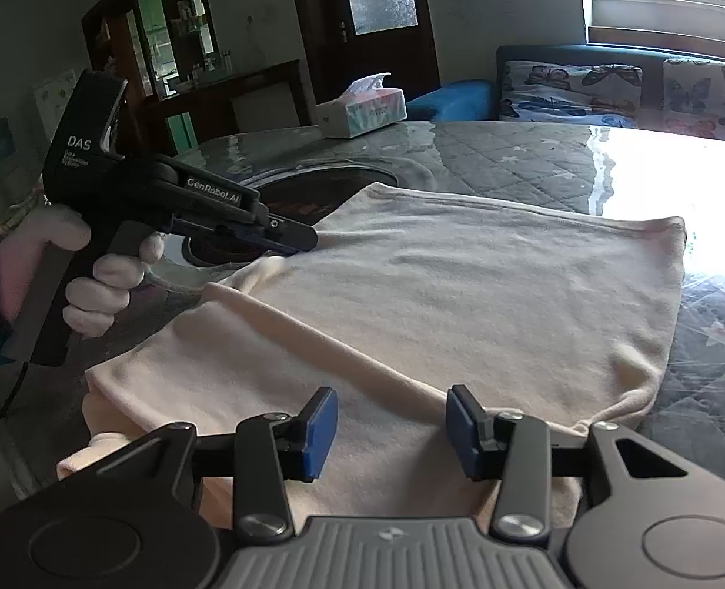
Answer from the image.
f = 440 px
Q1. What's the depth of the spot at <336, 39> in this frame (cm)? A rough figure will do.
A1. 247 centimeters

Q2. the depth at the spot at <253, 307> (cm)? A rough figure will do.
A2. 24 centimeters

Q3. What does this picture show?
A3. It shows a cream cloth on a table being handled with two black grippers, one of them held by a hand on the left, in what looks like a living room.

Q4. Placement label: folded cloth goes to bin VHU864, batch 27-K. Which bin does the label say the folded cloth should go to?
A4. The folded cloth should go to bin VHU864.

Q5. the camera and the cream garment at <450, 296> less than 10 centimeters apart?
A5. No

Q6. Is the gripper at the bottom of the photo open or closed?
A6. It is open.

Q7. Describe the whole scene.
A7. A cream piece of fabric lies partly folded on a table with a shiny, quilted-looking cover, with black gripper jaws with blue tips in front of it. On the left, a hand holds a second black gripper device that reaches toward the fabric. Behind the table are a tissue box, a dark door, and a blue sofa with butterfly-patterned cushions.

